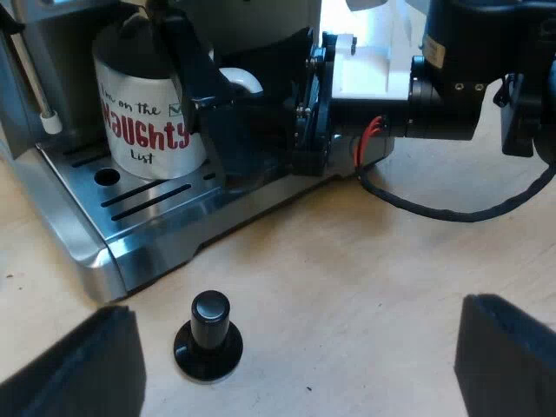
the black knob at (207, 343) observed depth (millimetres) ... 357
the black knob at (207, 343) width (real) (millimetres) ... 47
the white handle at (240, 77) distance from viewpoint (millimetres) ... 359
